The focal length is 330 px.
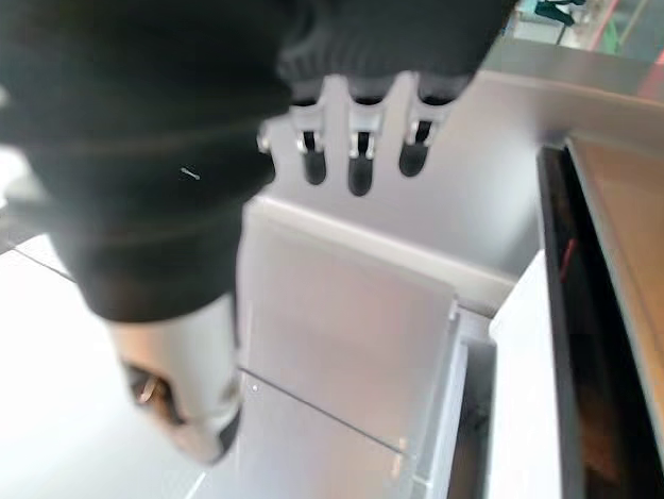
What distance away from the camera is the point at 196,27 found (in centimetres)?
5.2

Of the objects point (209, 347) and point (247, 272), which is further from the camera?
point (247, 272)

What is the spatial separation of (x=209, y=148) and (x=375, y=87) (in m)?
0.11

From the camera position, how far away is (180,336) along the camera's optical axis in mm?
75

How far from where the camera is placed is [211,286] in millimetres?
74

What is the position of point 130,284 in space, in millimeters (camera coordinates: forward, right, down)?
(66, -41, 7)

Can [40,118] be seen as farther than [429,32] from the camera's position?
No

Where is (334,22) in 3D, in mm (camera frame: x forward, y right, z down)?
(74, 0, -48)

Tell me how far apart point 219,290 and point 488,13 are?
0.09 metres

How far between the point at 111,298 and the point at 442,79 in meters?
0.10

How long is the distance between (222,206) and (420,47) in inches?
2.43

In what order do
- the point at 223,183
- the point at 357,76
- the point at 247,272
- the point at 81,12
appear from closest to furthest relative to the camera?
the point at 81,12 → the point at 223,183 → the point at 357,76 → the point at 247,272

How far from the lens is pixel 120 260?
0.06m

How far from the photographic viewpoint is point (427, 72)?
9.5 centimetres

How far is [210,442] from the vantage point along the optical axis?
0.302ft

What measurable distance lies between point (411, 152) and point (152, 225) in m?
0.15

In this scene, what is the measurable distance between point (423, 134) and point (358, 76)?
87 millimetres

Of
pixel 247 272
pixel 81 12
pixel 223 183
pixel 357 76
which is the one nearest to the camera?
pixel 81 12

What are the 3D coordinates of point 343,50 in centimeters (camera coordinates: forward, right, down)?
(8.2, 0.3, -4.7)

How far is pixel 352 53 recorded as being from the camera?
0.08 meters

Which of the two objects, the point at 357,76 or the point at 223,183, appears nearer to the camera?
the point at 223,183

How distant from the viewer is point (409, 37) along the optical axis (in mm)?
82

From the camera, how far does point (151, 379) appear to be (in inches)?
3.10
